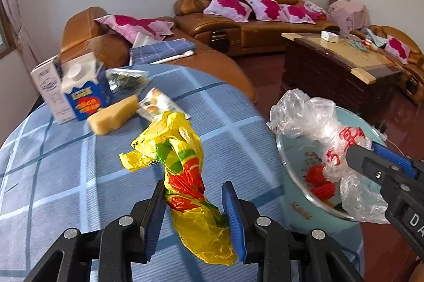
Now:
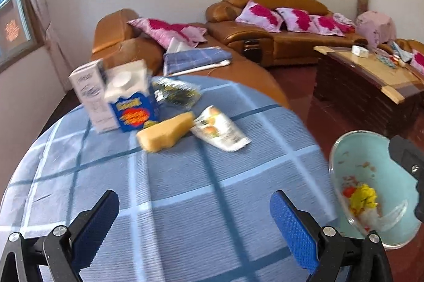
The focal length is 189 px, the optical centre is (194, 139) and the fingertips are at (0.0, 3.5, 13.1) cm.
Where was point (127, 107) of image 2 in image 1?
[81, 96]
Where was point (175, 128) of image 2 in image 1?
[119, 111]
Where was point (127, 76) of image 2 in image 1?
[79, 67]
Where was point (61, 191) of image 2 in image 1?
[27, 179]
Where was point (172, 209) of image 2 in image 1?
[114, 183]
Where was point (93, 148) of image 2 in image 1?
[54, 138]
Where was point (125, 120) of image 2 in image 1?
[80, 109]
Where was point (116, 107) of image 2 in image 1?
[71, 97]
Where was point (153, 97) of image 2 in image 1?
[104, 85]
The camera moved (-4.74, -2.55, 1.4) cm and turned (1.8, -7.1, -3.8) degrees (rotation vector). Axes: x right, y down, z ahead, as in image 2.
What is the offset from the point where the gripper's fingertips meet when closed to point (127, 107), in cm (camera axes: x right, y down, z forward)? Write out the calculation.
Match in image 1: (81, 96)
Lens distortion: too large to triangulate
Depth by eye ≈ 29.1 cm
Right of the camera ≈ -10.8 cm
Down from the camera ≈ -5.3 cm
From the fingertips = (right, down, depth) − fingertips = (-10.8, -5.3, 29.1) − (0.0, 3.5, 13.1) = (-10.8, -8.8, 16.0) cm
Between the fingers? no
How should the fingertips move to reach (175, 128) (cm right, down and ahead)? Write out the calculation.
Match in image 1: (119, 111)
Lens distortion: too large to triangulate
Depth by eye ≈ 26.3 cm
Right of the camera = (x − centre x) × depth ÷ focal length = (175 − 194) × 26.3 ÷ 189 = -2.6 cm
Down from the camera = (y − centre y) × depth ÷ focal length = (128 − 139) × 26.3 ÷ 189 = -1.5 cm
From the fingertips = (right, down, depth) − fingertips = (-2.6, -1.5, 26.3) − (0.0, 3.5, 13.1) = (-2.6, -5.0, 13.2) cm
Between the fingers? no
